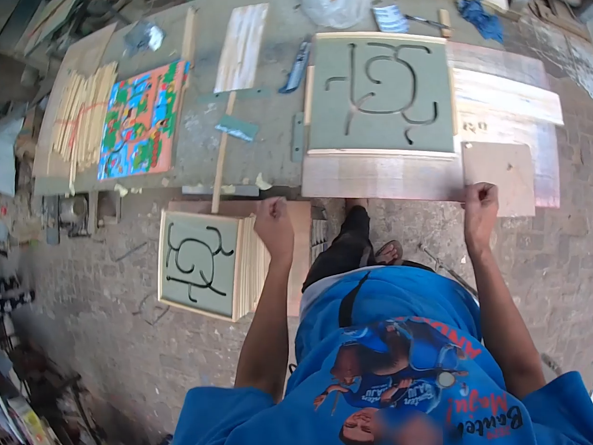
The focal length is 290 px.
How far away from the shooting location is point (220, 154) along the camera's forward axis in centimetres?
62.9

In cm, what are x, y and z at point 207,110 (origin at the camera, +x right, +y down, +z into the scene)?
(-22.1, -26.5, 64.1)

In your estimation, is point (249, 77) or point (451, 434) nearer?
point (451, 434)

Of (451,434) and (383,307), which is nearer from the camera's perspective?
(451,434)

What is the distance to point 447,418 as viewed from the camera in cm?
16.7

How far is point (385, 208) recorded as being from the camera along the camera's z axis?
1264 millimetres

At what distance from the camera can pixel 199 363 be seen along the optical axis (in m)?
1.445

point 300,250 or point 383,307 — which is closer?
point 383,307

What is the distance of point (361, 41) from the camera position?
0.545 meters

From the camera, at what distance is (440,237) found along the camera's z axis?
1219 mm

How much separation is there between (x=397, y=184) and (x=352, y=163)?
0.101 metres

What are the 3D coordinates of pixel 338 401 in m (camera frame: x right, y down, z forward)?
(0.031, 0.154, 0.216)

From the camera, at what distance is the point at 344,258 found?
607mm

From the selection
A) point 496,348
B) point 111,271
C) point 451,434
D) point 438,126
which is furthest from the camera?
point 111,271

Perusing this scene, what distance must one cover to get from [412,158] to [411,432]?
0.494 meters

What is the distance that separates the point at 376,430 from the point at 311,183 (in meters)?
0.460

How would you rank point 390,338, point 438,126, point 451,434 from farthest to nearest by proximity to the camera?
point 438,126 > point 390,338 > point 451,434

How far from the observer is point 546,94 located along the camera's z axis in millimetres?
442

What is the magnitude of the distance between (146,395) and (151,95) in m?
1.926

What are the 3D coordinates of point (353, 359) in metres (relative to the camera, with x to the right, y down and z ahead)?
(0.055, 0.143, 0.276)

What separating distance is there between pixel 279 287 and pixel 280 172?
0.242m

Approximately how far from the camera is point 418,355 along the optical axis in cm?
24.3

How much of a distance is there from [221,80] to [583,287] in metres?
1.881
